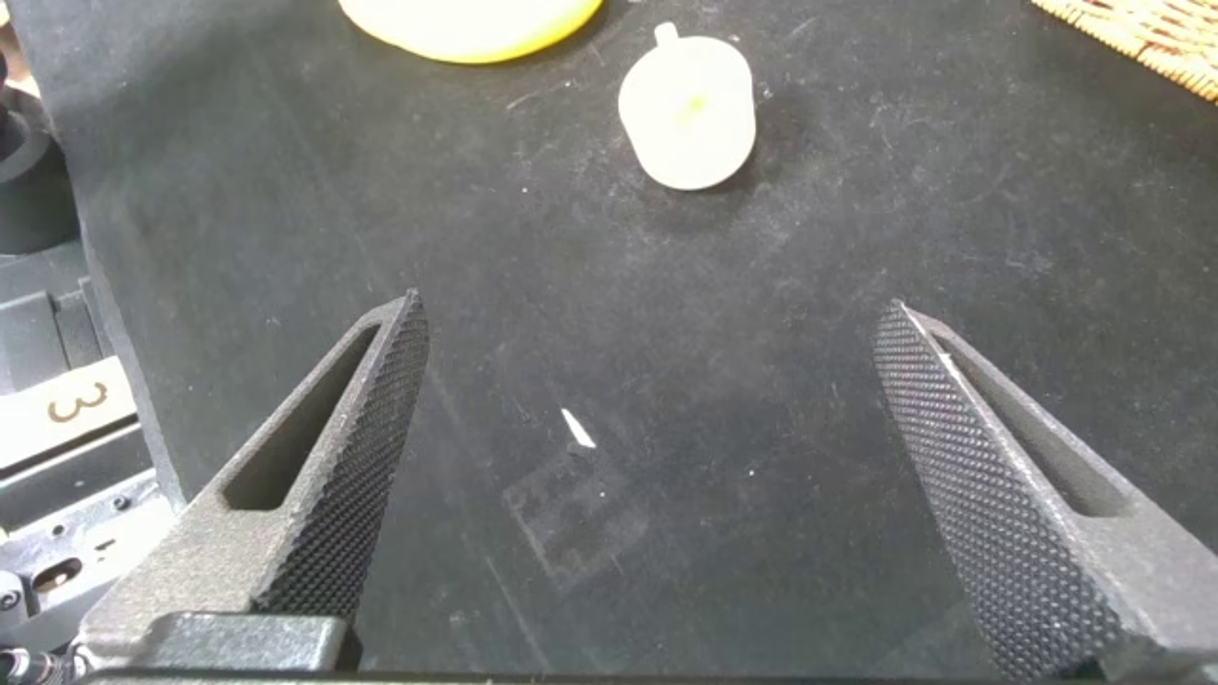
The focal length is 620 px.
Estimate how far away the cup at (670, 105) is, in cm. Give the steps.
Real size ≈ 6.3 cm
Edges: (619, 88), (756, 134)
Size in the image = √((756 - 619)² + (134 - 88)²) = 145 px
Depth = focal length · real size / size in the image = 620 · 6.3 / 145 = 26.9 cm
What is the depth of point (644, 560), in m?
0.242
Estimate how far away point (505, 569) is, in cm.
25.8
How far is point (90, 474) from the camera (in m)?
0.396
